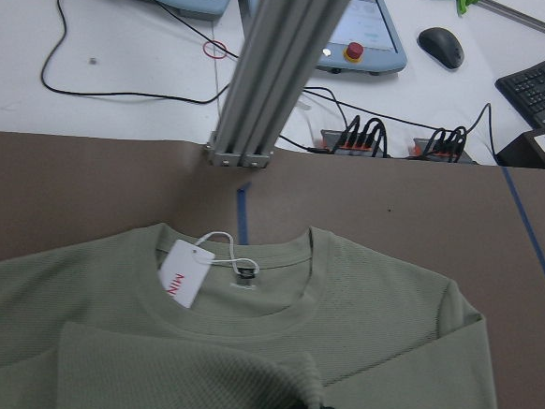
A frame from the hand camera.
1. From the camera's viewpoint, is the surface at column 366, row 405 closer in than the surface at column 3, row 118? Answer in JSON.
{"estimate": true}
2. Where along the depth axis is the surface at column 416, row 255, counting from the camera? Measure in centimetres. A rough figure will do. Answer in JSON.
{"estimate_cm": 51}
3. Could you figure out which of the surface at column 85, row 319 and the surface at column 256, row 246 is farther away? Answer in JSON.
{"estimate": "surface at column 256, row 246"}
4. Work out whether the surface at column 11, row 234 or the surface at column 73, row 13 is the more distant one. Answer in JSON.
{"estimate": "surface at column 73, row 13"}
